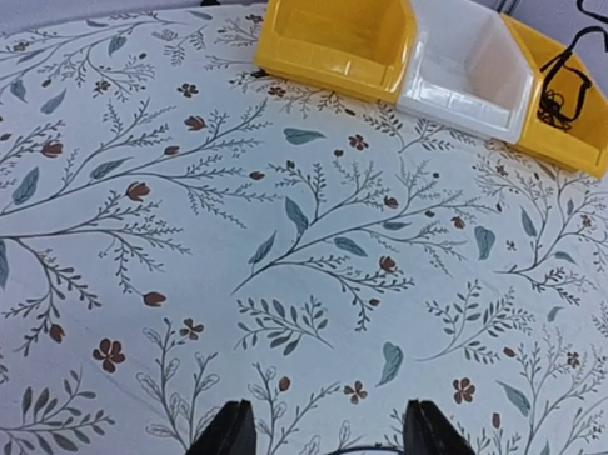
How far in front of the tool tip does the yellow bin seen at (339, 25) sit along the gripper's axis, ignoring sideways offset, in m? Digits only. 0.427
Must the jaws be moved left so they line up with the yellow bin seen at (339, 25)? No.
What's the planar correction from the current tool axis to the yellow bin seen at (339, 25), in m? right by 0.010, up by 0.075
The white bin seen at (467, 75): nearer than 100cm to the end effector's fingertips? Yes.
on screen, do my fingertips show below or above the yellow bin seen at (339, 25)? Below.
